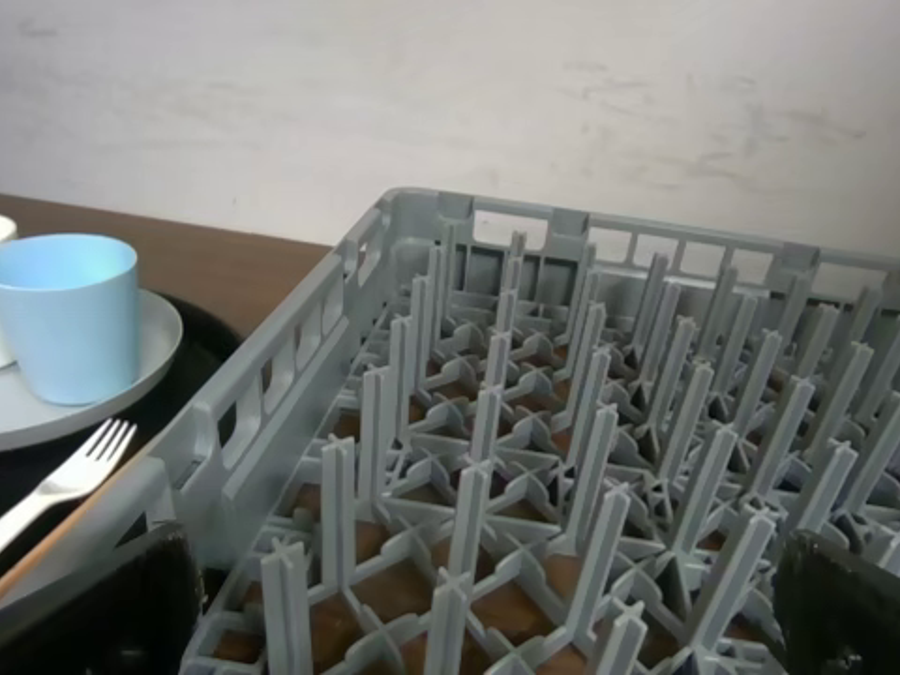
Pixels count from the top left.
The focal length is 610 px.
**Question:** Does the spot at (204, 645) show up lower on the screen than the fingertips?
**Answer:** Yes.

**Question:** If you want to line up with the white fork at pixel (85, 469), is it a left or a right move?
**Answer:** Easy: left.

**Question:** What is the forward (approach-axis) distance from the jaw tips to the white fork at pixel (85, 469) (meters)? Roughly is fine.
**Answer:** The white fork at pixel (85, 469): 0.19 m.

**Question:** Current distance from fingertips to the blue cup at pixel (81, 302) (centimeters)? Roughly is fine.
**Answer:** Around 32 cm to the blue cup at pixel (81, 302).

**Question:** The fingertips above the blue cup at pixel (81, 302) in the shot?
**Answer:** No.

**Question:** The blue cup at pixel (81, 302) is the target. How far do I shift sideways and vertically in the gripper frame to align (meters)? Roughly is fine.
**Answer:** The in-plane displacement from the gripper axis to the blue cup at pixel (81, 302) amounts to 0.22 m left and 0.05 m down.

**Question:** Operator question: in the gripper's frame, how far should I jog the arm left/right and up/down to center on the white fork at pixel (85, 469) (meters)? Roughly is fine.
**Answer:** The in-plane displacement from the gripper axis to the white fork at pixel (85, 469) amounts to 0.21 m left and 0.13 m down.

